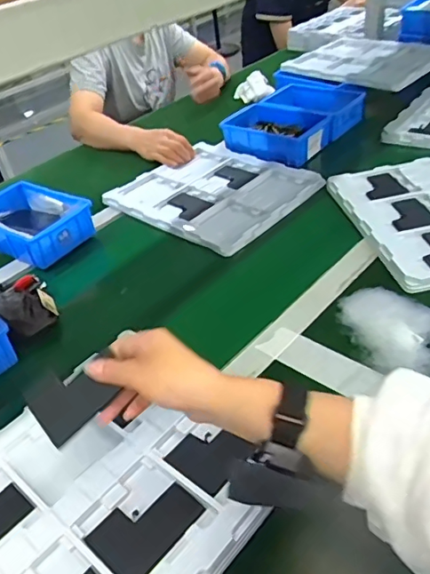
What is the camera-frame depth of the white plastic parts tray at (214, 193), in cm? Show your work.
Edge pixels: (102, 201), (325, 182)
Physical size across the line of sight ≈ 41.4 cm
Size in the image = √((325 - 102)² + (201 - 182)²) = 224 px
Focal length ≈ 510 px
Depth = focal length × physical size / size in the image = 510 × 41.4 / 224 = 94.3 cm
